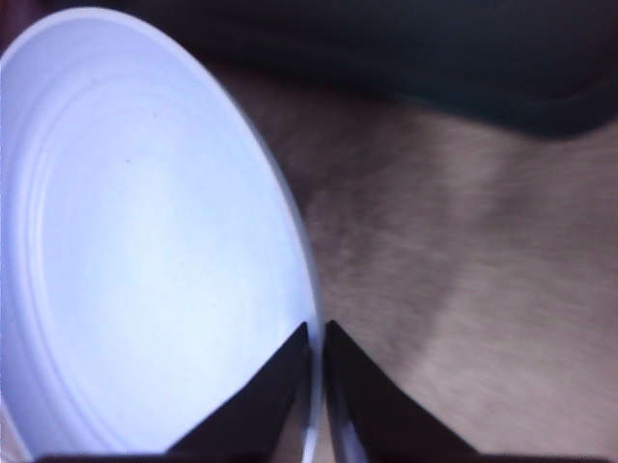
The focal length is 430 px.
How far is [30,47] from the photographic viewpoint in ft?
0.485

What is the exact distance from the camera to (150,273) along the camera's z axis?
0.172m

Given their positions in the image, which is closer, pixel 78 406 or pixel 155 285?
pixel 155 285

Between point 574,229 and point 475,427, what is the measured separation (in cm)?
7.9

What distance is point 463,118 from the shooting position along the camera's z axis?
0.154 meters

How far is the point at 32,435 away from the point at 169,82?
0.165 meters

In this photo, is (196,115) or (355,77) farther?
(355,77)

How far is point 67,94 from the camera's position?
162 millimetres

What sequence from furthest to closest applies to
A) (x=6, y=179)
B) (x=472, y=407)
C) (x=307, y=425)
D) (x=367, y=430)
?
(x=6, y=179), (x=472, y=407), (x=307, y=425), (x=367, y=430)

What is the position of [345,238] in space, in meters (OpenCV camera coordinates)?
(0.011, 0.003, 0.173)

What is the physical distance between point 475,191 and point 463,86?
0.037 meters

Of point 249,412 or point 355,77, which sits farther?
point 355,77

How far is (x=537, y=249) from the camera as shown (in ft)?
0.490

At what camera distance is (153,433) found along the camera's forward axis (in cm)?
17.4

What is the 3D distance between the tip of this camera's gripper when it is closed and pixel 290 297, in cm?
1.8

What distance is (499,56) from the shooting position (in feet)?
0.481

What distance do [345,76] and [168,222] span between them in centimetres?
8.6

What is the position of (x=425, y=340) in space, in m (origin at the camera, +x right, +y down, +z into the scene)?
(0.041, 0.042, 0.165)

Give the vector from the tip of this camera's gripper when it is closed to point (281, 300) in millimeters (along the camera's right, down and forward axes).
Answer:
(-12, -7, 15)

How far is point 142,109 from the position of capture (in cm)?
15.2

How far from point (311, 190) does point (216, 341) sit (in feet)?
0.226

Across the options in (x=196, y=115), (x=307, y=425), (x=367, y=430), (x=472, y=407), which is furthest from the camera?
(x=472, y=407)

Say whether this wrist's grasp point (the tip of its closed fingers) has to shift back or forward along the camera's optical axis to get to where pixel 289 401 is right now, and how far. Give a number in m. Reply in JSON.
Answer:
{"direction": "back", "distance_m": 0.044}

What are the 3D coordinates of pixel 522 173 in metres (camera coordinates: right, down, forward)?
(0.070, -0.019, 0.149)

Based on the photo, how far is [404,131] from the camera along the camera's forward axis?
16.3cm

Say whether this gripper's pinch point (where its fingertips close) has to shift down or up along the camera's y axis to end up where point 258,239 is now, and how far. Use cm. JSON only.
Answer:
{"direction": "up", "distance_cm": 2.7}

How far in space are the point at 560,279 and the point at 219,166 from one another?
0.120 metres
